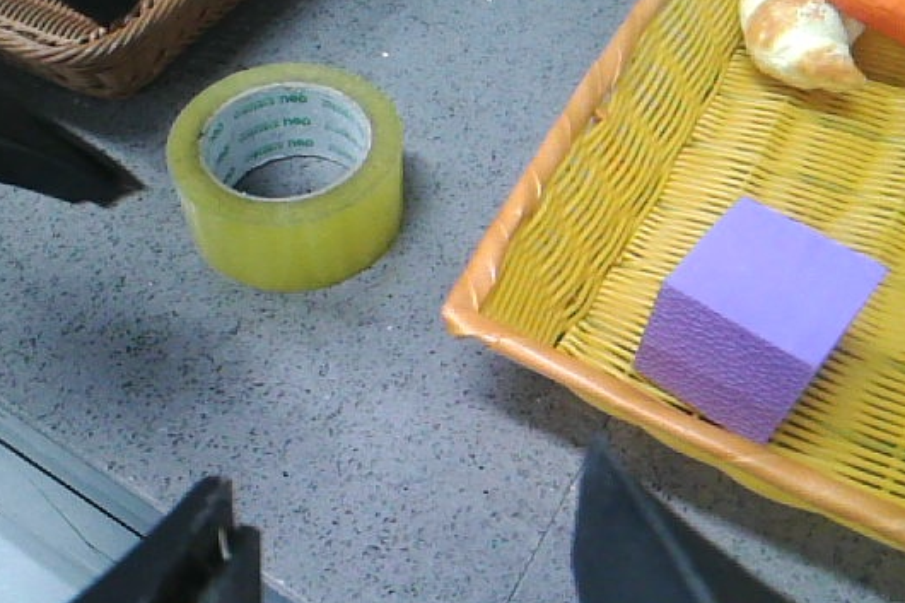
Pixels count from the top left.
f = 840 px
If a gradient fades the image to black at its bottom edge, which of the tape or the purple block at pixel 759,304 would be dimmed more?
The purple block.

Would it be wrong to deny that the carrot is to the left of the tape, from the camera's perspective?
No.

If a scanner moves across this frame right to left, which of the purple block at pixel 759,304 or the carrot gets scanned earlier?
The carrot.

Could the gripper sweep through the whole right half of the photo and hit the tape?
No.

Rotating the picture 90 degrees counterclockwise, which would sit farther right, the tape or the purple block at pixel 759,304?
The purple block.

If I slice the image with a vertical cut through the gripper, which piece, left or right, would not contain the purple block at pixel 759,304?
Left.

